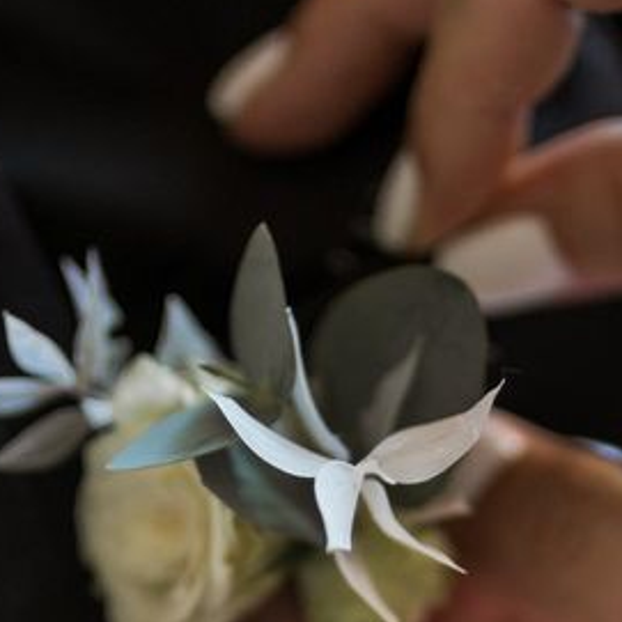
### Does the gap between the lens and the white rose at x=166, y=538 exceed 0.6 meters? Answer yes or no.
No.

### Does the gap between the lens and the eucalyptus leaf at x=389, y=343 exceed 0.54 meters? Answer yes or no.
No.

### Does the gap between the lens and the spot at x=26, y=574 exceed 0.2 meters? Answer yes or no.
Yes.

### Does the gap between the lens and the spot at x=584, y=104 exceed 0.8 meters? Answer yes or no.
No.

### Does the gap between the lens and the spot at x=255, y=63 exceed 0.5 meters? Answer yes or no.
No.

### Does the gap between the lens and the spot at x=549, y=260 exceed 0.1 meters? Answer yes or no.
Yes.

